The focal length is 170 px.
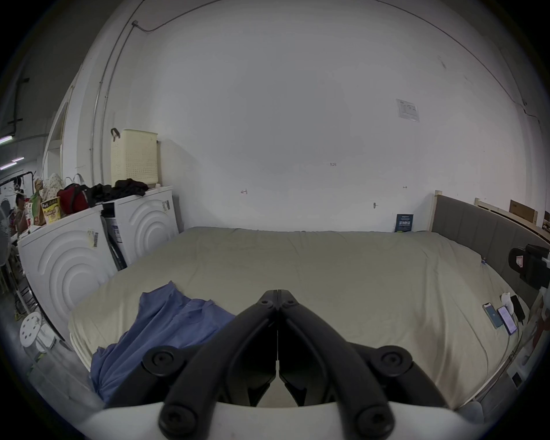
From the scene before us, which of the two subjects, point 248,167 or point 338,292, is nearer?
point 338,292

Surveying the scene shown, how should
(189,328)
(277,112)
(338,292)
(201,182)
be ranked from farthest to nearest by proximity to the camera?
(201,182), (277,112), (338,292), (189,328)

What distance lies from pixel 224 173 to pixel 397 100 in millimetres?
1520

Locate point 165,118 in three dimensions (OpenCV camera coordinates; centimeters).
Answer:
(-101.1, -93.8, 111.5)

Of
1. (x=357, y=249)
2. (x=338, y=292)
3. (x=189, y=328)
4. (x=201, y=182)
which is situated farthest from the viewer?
(x=201, y=182)

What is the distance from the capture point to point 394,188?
1.044 meters

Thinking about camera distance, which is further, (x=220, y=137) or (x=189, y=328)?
(x=220, y=137)

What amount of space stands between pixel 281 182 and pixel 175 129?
1.062 m

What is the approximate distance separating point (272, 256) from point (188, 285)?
415mm

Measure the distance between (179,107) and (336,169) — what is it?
141.8cm

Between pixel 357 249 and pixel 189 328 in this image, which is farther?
pixel 357 249

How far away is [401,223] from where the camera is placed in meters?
1.102

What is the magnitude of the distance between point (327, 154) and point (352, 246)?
0.644 metres

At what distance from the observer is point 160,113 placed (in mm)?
1105

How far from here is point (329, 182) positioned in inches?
43.82

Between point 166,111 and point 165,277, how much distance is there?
4.768 ft

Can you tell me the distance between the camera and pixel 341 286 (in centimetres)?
55.6

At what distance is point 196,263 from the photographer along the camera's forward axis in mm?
712

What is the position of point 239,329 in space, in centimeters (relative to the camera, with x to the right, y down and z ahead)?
(-1.7, 5.1, 6.5)

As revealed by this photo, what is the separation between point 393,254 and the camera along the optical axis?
0.732 meters

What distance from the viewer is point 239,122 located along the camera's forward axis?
3.521ft

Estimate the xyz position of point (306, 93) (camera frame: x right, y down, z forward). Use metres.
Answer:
(0.225, -0.907, 0.948)

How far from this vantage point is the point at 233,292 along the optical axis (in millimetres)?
543
